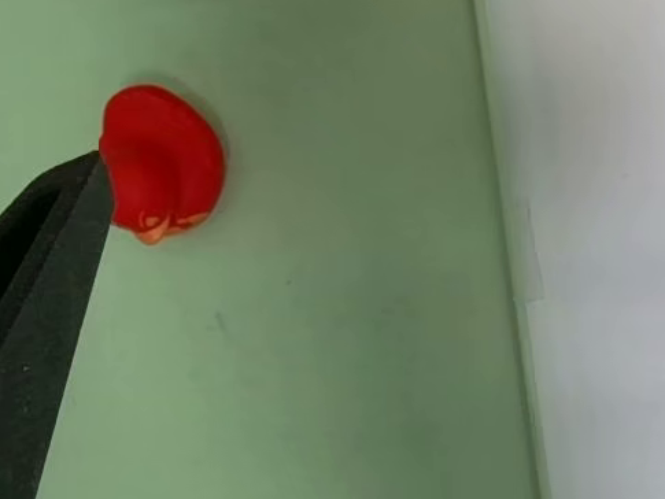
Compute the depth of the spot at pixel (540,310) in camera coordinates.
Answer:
28.0 centimetres
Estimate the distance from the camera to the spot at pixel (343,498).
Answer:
30.7 centimetres
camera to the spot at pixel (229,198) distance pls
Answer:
31.7 centimetres
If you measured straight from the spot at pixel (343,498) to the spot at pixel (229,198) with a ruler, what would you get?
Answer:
11.1 centimetres
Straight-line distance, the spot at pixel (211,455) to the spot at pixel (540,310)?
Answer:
13.0 centimetres
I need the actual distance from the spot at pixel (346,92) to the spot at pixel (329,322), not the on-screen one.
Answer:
7.8 centimetres
